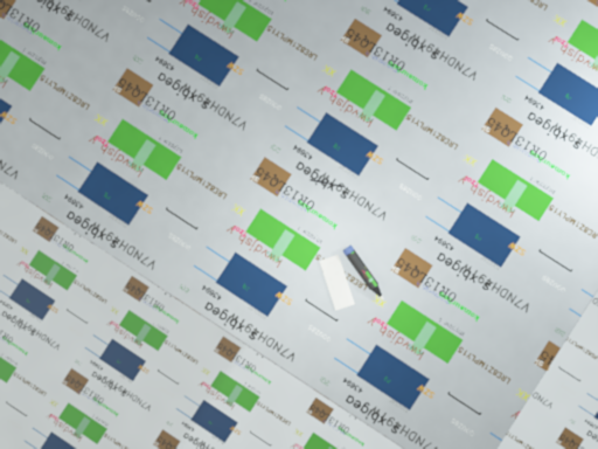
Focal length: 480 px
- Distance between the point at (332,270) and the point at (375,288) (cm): 6.8
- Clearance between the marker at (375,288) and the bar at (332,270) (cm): 0.9
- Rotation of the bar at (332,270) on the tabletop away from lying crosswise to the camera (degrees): 72
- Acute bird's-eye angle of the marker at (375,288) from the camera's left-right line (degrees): 55
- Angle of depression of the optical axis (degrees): 88
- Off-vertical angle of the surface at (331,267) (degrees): 90
